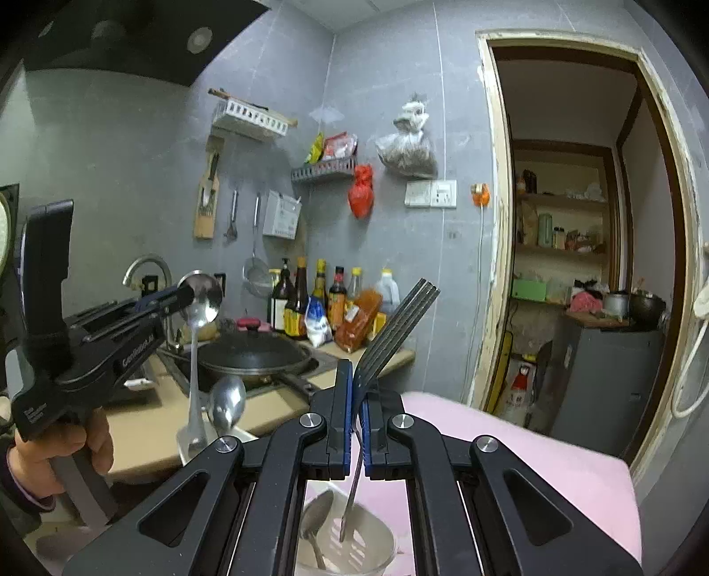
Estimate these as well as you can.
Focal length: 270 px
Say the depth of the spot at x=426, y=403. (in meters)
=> 0.474 meters.
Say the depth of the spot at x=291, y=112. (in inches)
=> 36.7 inches.
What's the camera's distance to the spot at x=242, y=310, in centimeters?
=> 91.9 centimeters.
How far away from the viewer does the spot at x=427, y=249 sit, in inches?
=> 31.9 inches.
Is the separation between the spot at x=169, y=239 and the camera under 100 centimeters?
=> Yes.
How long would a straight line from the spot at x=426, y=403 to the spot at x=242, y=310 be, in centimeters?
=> 71.0 centimeters.
